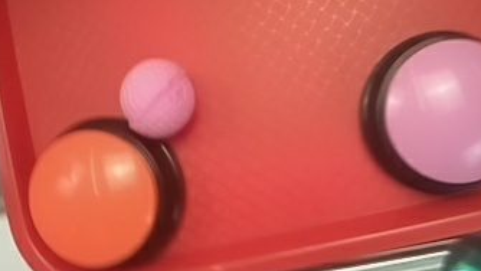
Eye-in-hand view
<question>Tell me if the ball at pixel (x=159, y=98) is wider than 6.9 cm.</question>
<answer>no</answer>
<question>How far off is the ball at pixel (x=159, y=98) from whoever took this picture?</question>
<answer>23 cm</answer>
